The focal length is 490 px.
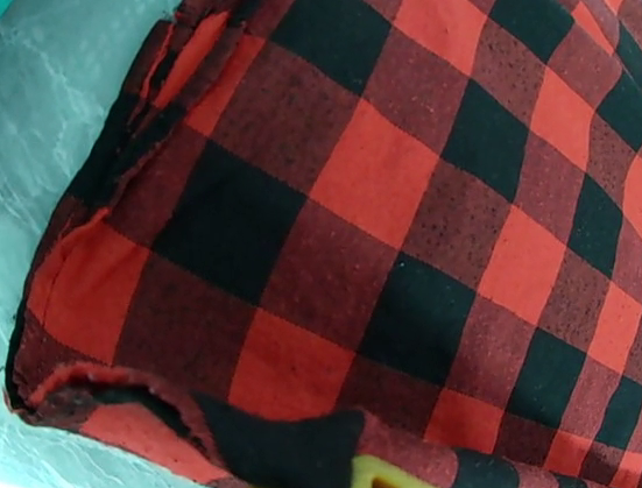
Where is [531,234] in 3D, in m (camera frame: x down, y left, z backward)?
(-0.004, -0.090, -0.196)

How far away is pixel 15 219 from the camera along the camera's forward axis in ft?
0.45

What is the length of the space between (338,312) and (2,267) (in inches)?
4.53

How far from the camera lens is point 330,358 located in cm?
16.3

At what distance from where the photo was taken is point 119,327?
0.451 feet

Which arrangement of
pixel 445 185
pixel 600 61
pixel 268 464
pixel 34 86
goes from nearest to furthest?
1. pixel 268 464
2. pixel 34 86
3. pixel 445 185
4. pixel 600 61

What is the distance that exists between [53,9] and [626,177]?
0.915ft

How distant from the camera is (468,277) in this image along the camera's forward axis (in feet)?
0.60

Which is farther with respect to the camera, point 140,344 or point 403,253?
point 403,253

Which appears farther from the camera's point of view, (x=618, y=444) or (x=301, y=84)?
(x=618, y=444)

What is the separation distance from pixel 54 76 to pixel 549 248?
0.21 m

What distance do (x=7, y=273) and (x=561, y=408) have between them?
237 mm

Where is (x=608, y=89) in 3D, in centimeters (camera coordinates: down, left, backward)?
(-8.2, -15.2, -21.6)

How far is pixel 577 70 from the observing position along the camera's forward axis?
0.21m

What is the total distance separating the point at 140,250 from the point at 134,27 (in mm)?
79

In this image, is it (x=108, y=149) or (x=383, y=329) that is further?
(x=383, y=329)

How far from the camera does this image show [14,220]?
5.33 inches

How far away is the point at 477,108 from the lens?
18.9 centimetres

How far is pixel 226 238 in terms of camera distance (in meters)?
0.15

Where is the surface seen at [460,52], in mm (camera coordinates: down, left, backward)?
(-79, -58, -187)

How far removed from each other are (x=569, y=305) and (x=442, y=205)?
3.37 inches

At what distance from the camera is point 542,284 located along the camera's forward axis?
0.20 m

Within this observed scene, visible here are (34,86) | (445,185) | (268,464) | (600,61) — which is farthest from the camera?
(600,61)
